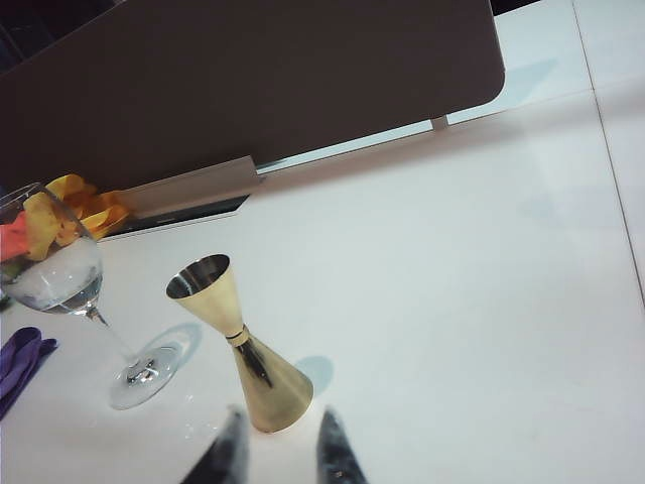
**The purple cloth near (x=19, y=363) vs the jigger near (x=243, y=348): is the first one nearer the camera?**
no

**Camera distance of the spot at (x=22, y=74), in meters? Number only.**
0.865

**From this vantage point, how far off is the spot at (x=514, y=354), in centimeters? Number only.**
30.6

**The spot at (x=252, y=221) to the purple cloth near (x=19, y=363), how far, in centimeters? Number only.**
33.6

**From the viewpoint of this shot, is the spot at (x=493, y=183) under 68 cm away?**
yes

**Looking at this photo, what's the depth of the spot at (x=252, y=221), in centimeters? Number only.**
68.3

